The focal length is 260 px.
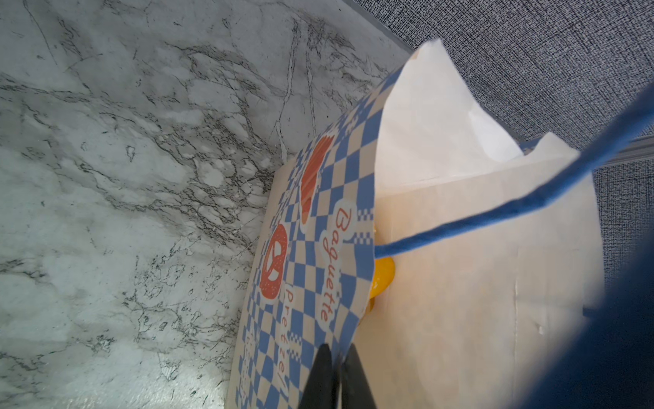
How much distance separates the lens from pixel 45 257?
24.2 cm

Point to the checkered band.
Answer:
[353,182]

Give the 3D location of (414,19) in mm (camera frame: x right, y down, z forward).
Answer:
(155, -304, 458)

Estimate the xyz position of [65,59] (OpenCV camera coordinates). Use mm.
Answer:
(-254, -132, 259)

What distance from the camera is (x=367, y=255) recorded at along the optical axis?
77 mm

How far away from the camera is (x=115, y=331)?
0.260m

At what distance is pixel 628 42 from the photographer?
41.2cm

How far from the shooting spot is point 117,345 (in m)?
0.260

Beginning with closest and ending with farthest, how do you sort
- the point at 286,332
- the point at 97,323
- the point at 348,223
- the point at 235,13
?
the point at 348,223 → the point at 286,332 → the point at 97,323 → the point at 235,13

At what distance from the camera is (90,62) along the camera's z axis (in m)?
0.268

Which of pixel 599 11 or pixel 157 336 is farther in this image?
pixel 599 11

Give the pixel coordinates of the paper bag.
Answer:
[473, 295]

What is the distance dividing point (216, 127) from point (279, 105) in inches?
3.50

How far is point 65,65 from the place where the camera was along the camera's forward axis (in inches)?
10.19

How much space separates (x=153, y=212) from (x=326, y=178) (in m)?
0.253

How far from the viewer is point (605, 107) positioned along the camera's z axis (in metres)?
0.540

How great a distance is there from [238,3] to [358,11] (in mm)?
202

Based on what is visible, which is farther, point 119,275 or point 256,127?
point 256,127

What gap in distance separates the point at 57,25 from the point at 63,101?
6.8 cm
